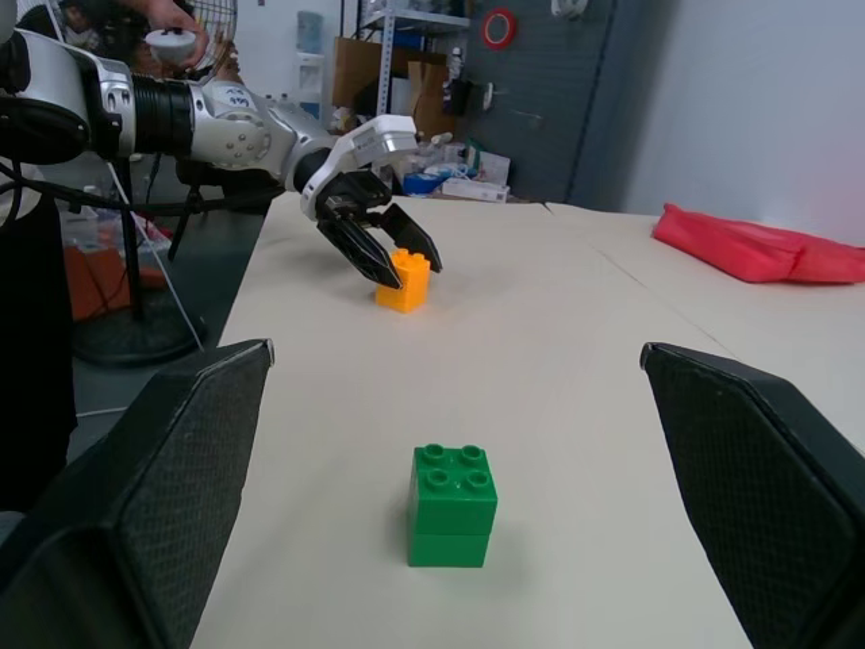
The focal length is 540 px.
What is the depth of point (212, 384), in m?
0.075
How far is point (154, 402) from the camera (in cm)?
6.8
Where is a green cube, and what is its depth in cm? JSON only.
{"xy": [454, 506], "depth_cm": 19.5}
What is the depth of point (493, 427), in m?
0.295
